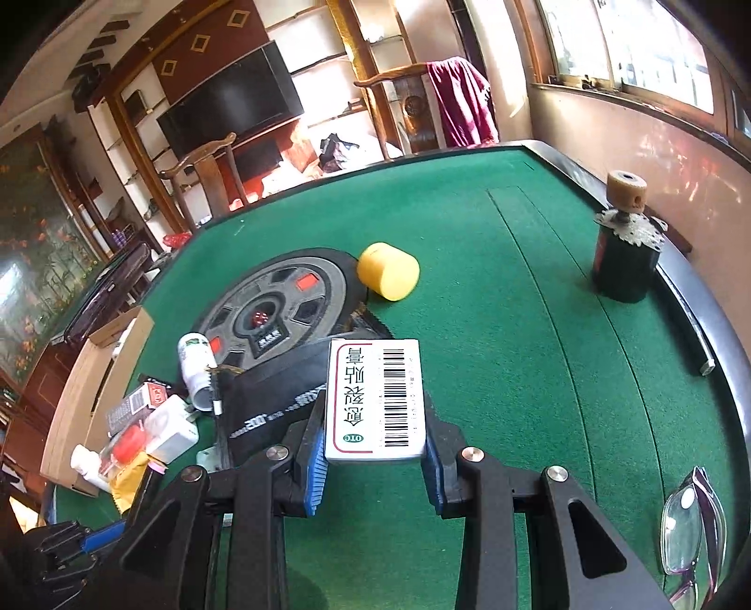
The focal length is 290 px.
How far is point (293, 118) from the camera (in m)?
1.66
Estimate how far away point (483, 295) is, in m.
0.22
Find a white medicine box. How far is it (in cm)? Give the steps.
Pixel: (377, 399)
Edge pixels: (325, 400), (424, 400)
Size in the image = 424 - 325 = 99 px
Physical size ~ 3.4 cm
Distance from the camera = focal length * physical size / size in the image = 290 * 3.4 / 99 = 10.0 cm
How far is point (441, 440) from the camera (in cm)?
8.6
